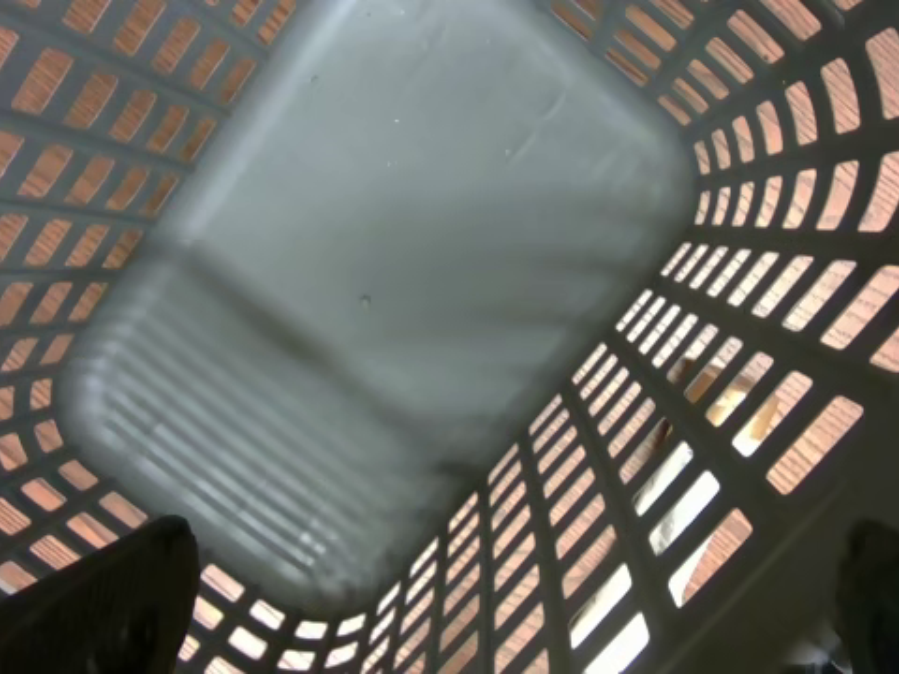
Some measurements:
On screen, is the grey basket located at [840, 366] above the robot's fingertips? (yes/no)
Yes
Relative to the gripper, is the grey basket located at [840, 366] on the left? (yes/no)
No
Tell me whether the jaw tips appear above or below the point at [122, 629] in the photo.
Above
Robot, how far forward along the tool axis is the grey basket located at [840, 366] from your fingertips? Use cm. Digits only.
6.5
